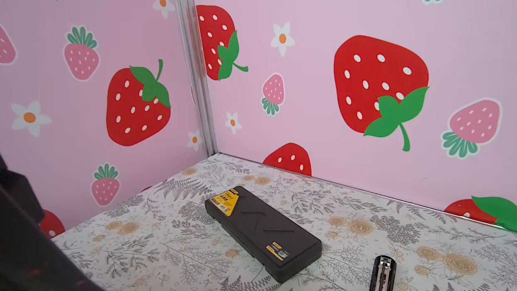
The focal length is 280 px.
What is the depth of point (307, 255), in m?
0.414
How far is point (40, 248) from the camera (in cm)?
8.8
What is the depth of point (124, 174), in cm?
70.7
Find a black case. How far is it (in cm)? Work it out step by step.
Pixel: (262, 235)
Edge pixels: (243, 248), (279, 212)
Apparent size = sqrt((279 - 243)**2 + (248 - 212)**2) = 51 px
Actual size ~ 9.1 cm
Distance = focal length * actual size / apparent size = 280 * 9.1 / 51 = 50.0 cm
